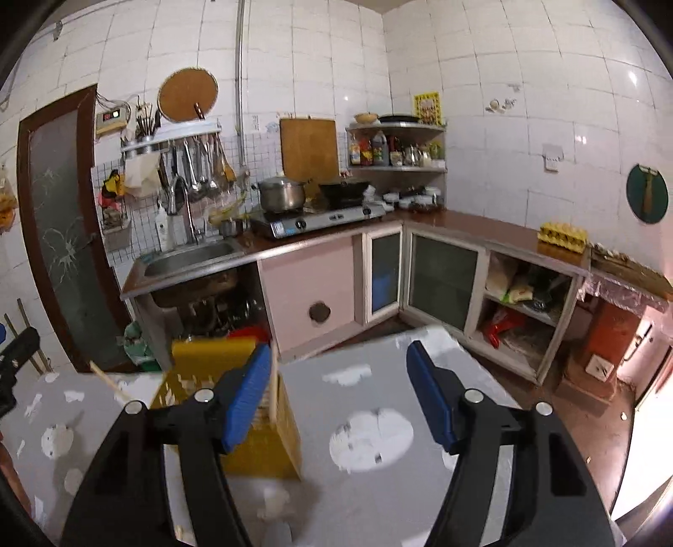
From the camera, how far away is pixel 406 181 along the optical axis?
6.635 feet

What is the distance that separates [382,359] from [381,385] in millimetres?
61

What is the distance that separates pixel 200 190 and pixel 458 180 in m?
1.720

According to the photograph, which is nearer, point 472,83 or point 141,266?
point 141,266

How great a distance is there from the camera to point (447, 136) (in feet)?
5.301

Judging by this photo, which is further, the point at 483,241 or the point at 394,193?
the point at 394,193

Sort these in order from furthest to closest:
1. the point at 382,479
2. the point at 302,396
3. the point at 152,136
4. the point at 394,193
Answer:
the point at 394,193 > the point at 152,136 > the point at 302,396 > the point at 382,479

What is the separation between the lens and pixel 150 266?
1008 mm

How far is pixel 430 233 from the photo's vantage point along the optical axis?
137.7 centimetres

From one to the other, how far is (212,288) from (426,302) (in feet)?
4.087

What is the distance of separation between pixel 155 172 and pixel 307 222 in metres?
0.866

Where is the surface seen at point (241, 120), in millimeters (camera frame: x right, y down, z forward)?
(-578, -936, 1281)

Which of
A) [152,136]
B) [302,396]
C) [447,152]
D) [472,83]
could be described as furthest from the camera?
[447,152]

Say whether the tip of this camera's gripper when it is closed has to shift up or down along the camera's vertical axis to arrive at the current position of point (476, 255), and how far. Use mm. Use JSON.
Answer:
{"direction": "up", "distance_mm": 142}

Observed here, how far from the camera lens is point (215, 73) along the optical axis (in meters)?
1.076

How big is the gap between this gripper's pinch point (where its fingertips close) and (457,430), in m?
0.077

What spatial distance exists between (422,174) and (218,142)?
4.971ft

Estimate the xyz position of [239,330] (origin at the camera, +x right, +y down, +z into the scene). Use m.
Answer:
(-0.552, 0.302, 1.358)

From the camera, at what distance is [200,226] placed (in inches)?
52.10

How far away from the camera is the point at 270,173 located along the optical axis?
1.522 metres

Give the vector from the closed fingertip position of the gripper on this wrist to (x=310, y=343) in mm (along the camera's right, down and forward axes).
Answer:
(-159, 352, 1317)

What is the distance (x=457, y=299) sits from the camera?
136.4cm

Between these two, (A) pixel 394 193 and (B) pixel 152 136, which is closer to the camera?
(B) pixel 152 136

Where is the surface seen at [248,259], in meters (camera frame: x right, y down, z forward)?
(-0.367, -0.067, 1.026)

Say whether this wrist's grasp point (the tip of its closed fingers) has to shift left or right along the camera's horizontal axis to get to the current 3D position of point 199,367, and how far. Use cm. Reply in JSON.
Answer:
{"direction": "left", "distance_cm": 15.9}

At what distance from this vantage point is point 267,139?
1.436 meters

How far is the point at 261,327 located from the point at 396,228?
95.3 cm
